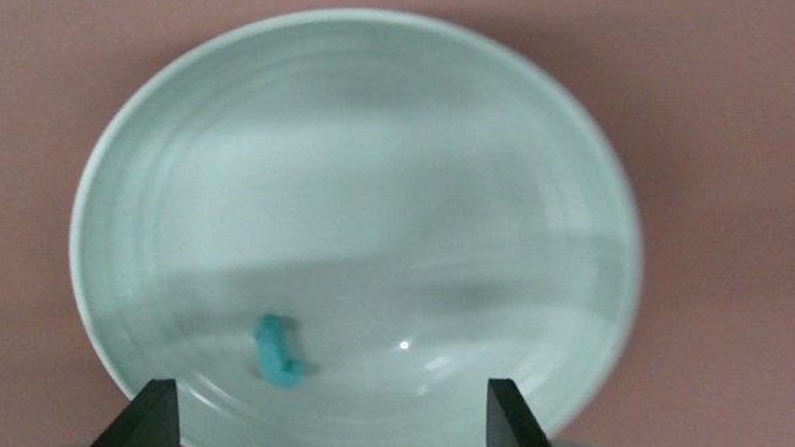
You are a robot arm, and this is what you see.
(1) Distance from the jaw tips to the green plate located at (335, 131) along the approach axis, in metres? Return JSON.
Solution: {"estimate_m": 0.028}
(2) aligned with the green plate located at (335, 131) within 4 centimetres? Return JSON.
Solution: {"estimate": false}
